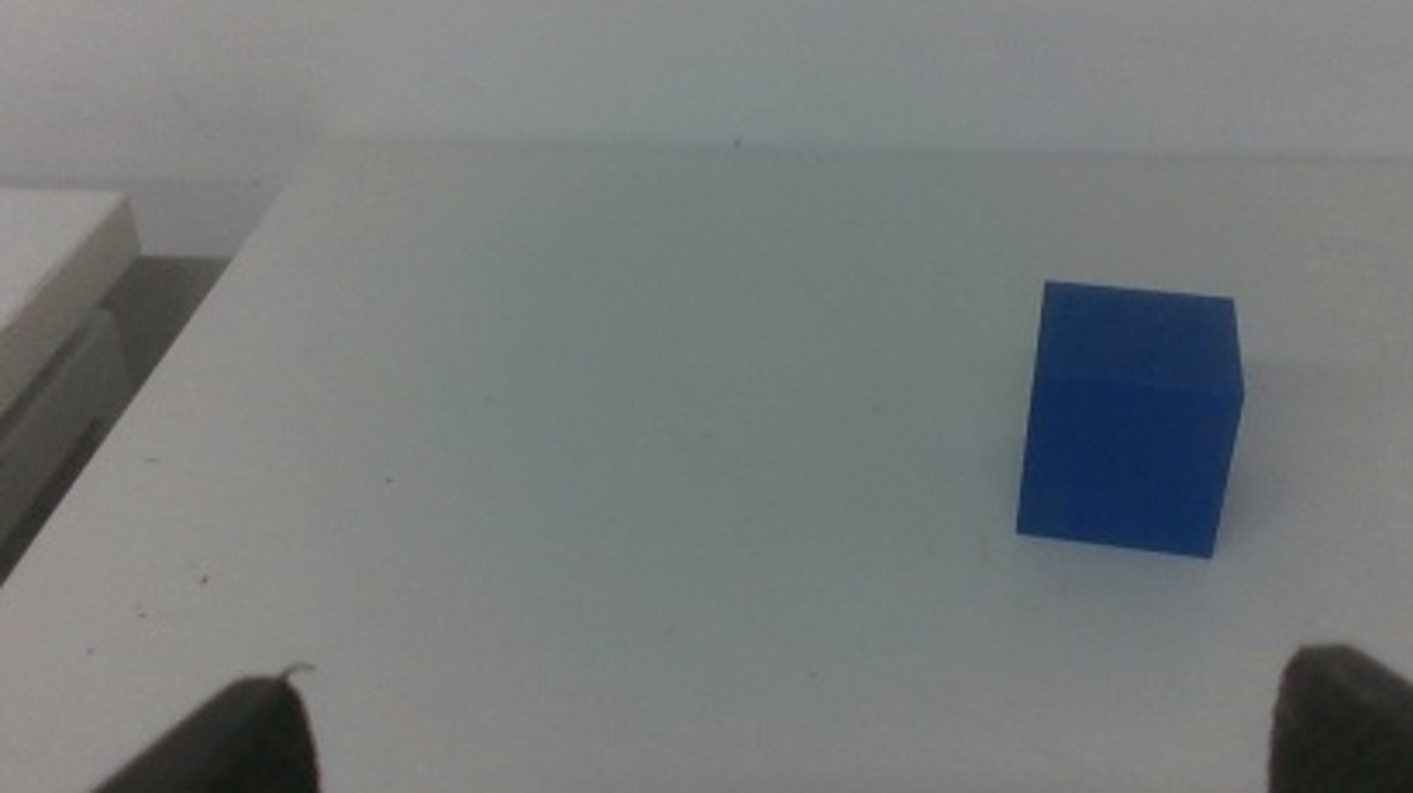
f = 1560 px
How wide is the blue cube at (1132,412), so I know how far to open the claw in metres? 0.048 meters
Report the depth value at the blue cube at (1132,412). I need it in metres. 0.382 meters
